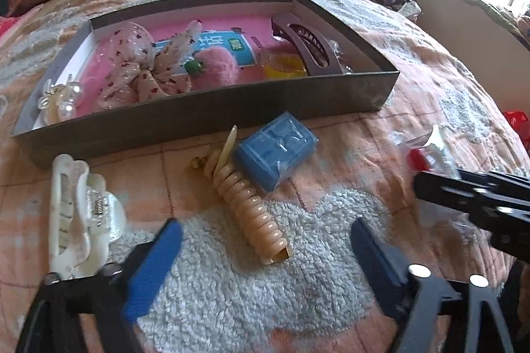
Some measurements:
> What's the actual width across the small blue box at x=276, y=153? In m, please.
0.030
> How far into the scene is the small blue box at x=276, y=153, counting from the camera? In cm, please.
13.0
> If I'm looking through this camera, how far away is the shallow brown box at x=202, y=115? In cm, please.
13.9
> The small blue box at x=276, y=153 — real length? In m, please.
0.046
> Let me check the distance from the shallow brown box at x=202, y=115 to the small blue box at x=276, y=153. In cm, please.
5.1
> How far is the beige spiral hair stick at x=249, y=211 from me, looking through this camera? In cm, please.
12.2
